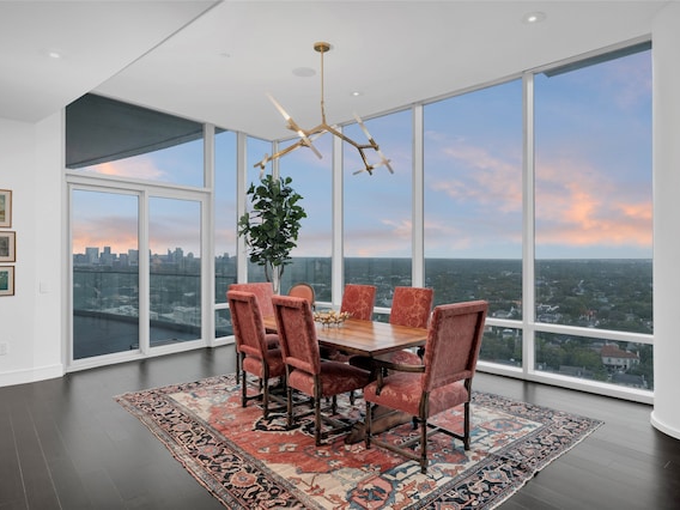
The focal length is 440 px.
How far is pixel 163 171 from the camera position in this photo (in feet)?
20.4

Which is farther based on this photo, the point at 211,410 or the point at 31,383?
the point at 31,383

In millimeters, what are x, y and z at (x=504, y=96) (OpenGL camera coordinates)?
(1916, 1845, -5065)

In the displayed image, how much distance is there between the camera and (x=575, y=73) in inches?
179

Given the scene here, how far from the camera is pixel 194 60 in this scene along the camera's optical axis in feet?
14.2

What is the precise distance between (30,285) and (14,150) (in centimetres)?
146

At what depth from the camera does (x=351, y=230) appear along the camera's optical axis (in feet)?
22.0

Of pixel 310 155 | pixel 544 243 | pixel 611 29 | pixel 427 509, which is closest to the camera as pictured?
pixel 427 509

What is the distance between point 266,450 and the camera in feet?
10.1

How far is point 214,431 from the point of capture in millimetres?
3420

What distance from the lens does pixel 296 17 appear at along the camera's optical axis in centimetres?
354

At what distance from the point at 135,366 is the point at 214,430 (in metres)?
2.55

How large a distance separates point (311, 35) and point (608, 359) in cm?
415

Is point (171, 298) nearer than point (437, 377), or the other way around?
point (437, 377)

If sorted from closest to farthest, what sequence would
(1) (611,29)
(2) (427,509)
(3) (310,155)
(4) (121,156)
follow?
1. (2) (427,509)
2. (1) (611,29)
3. (4) (121,156)
4. (3) (310,155)

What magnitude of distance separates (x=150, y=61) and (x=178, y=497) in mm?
3899

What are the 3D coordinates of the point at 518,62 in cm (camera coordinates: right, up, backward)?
(182, 196, -443)

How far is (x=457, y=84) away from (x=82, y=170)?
15.0 feet

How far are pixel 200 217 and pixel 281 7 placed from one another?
3.92 metres

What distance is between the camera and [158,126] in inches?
242

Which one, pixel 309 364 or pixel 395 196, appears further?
pixel 395 196

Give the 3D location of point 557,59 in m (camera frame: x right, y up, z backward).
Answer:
(2.18, 1.96, -4.35)

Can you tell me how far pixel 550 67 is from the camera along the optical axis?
15.1 feet
